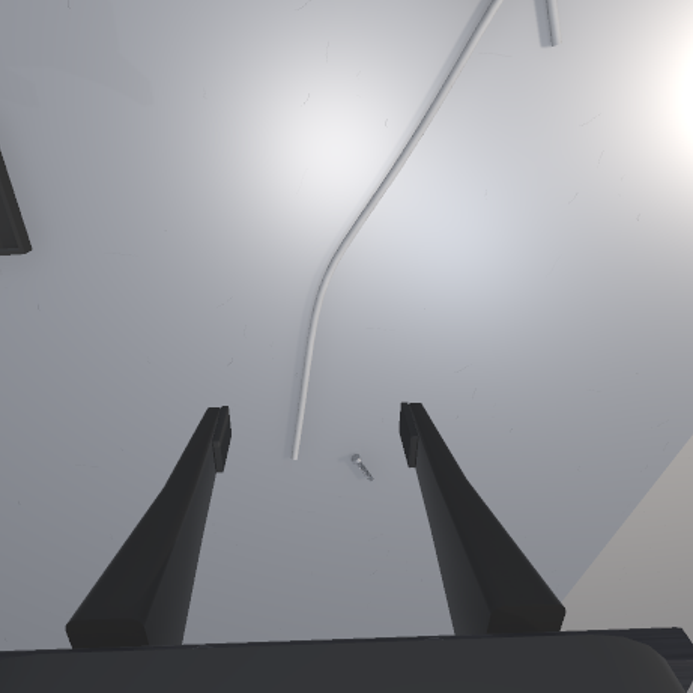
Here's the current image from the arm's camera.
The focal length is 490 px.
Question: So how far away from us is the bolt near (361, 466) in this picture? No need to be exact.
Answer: About 46cm.

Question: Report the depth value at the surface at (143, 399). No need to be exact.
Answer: About 41cm.

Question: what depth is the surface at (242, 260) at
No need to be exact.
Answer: About 37cm.

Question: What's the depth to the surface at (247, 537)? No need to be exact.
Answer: About 50cm.

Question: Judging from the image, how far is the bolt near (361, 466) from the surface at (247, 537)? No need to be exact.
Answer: About 14cm.

